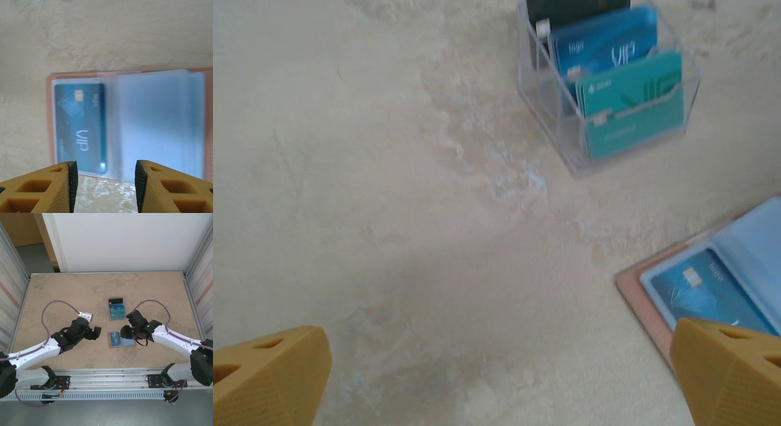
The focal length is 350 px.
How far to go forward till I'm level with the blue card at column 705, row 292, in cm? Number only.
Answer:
10.2
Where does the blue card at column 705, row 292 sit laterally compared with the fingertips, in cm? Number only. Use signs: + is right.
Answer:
+13.2
